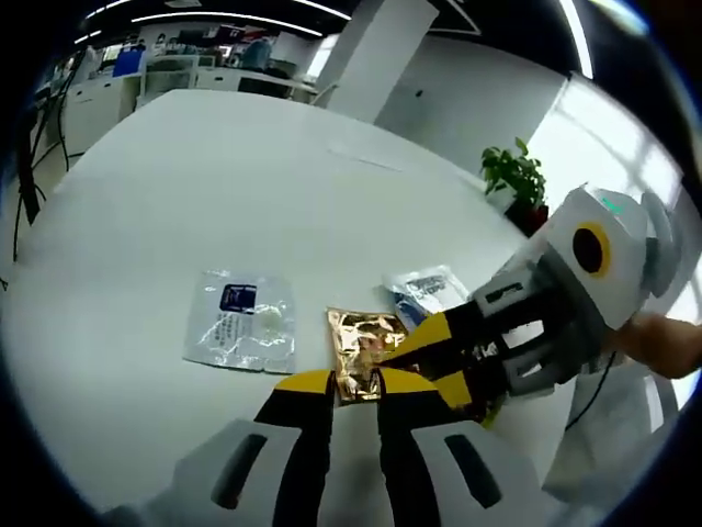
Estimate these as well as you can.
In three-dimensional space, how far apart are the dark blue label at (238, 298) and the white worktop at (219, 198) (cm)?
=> ~11.3 cm
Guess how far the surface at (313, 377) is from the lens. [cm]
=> 9.6 cm.
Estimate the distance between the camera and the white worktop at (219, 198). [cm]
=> 18.6 cm, roughly.
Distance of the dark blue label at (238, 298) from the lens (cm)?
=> 13.1 cm, roughly.
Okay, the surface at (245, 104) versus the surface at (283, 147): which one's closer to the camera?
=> The nearer one is the surface at (283, 147).
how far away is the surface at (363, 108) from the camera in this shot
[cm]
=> I'd estimate 247.3 cm.
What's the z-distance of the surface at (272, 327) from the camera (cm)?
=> The depth is 12.9 cm.
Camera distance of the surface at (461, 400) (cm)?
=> I'd estimate 9.8 cm.
